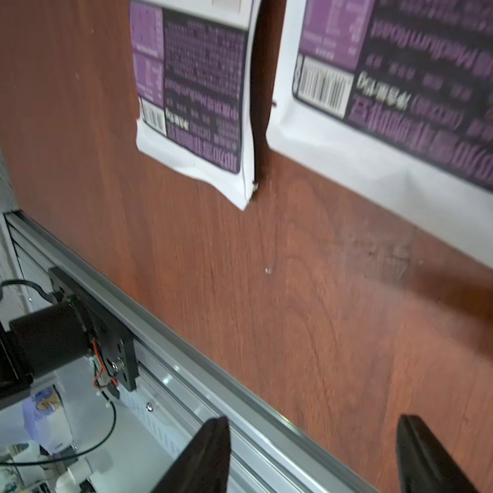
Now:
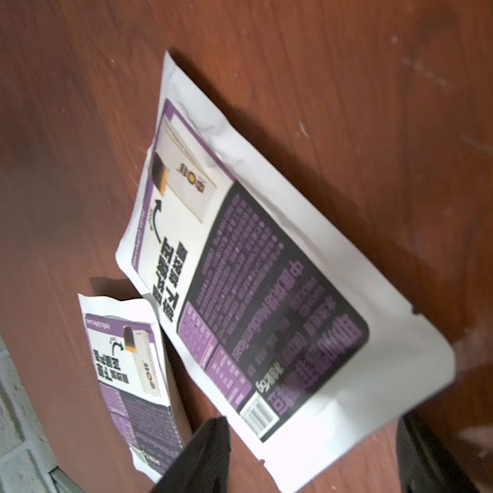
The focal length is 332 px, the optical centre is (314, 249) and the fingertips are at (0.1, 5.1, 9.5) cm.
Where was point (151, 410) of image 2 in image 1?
[212, 35]
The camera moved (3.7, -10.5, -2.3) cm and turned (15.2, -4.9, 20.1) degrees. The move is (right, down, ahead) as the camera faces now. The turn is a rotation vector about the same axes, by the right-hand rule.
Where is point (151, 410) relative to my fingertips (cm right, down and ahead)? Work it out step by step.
In image 1: (212, 35)
Lens distortion: small, but non-square pixels can throw off triangulation
Depth by eye ≈ 17.4 cm
Right of the camera ≈ -8.5 cm
Down from the camera ≈ 7.9 cm
From the fingertips = (right, down, depth) - fingertips = (-8.5, 7.9, 17.4) - (0.1, 5.1, 9.5) = (-8.6, 2.8, 7.9) cm
Is that point where the fingertips would close? no
